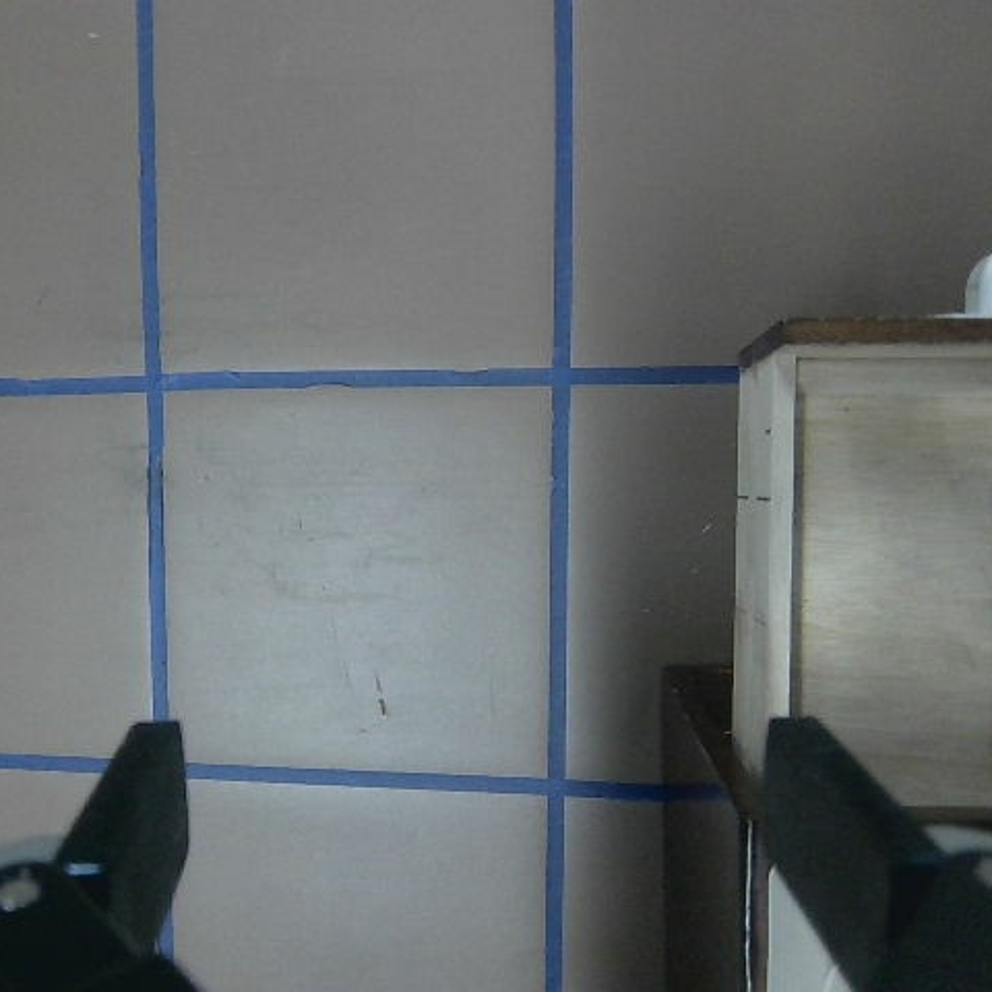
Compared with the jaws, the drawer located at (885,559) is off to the right.
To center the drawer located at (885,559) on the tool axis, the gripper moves 185 millimetres right and 40 millimetres down.
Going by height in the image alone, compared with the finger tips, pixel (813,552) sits higher.
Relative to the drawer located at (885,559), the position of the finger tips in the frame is lower.
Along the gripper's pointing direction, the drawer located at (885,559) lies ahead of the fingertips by 249 millimetres.
